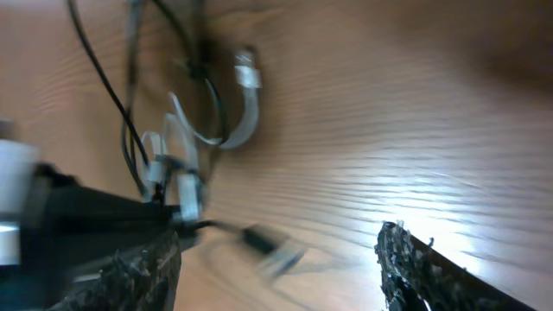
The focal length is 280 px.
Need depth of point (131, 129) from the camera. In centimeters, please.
36.2 cm

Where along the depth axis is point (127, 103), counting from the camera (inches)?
13.8 in

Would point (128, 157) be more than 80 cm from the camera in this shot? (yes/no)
no

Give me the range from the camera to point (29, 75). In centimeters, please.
59.8 cm

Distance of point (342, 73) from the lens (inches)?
6.7 in

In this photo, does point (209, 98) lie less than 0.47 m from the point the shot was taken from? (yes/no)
yes

